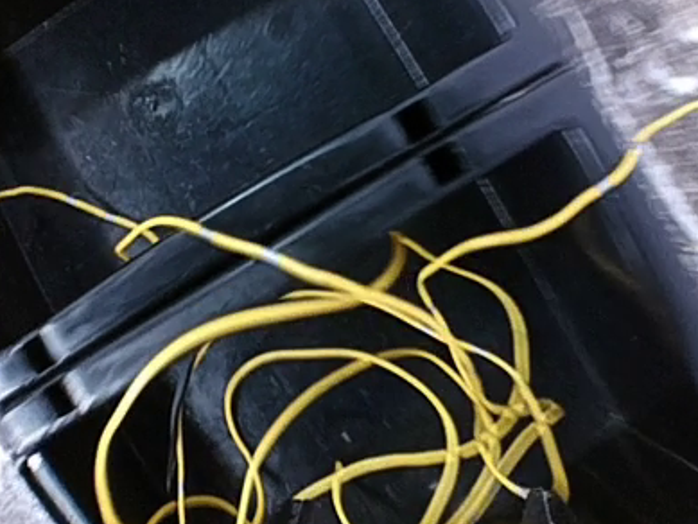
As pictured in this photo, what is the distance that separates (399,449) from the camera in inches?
7.51

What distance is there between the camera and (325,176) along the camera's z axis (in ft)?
0.38

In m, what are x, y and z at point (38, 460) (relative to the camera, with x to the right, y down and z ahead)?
(-0.084, 0.054, 0.146)

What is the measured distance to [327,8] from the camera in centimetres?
18.8

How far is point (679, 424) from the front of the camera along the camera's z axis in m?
0.14

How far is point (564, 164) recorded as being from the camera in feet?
0.41

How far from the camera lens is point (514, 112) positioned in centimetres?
11.4

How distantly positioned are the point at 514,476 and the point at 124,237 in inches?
5.80

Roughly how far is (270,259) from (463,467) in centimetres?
11.3

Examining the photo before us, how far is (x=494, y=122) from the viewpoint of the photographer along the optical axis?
4.50 inches

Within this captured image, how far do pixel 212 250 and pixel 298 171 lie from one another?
0.02 meters

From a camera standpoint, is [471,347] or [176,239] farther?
[471,347]

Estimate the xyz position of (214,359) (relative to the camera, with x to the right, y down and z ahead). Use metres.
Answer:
(-0.042, 0.031, 0.189)

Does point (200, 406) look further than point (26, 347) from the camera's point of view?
Yes

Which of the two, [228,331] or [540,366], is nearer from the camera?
[228,331]

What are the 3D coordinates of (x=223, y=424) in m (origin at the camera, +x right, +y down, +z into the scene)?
(-0.041, 0.052, 0.190)

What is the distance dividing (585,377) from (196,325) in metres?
0.13

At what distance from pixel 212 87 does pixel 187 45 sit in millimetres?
17

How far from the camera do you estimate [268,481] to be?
19.1cm

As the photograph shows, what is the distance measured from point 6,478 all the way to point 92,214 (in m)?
0.10

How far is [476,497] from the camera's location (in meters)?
0.19
